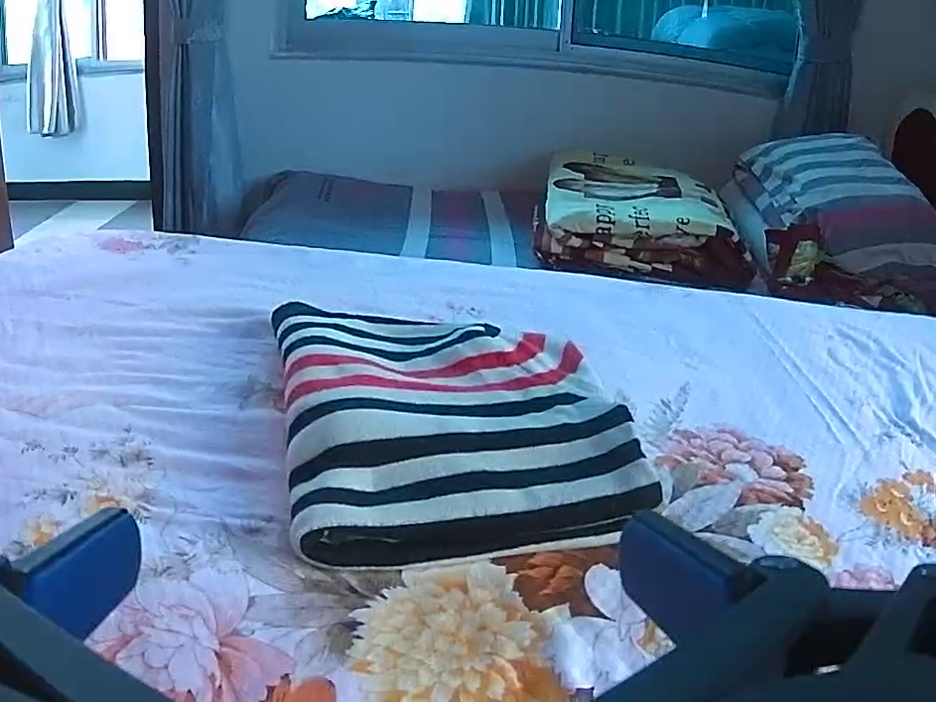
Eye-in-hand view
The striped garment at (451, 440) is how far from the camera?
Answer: 17.3 inches
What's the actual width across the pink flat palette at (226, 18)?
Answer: not in view
